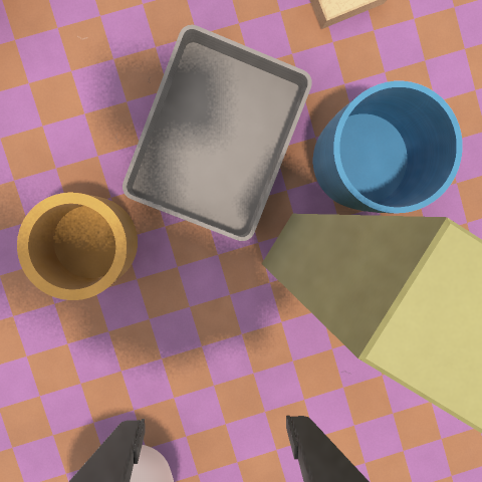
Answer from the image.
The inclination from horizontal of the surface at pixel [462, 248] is 0 deg.
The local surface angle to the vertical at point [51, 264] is 1 deg.
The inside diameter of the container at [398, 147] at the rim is 5cm.
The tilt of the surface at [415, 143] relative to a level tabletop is 86 deg.
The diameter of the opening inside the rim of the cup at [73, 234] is 4cm.
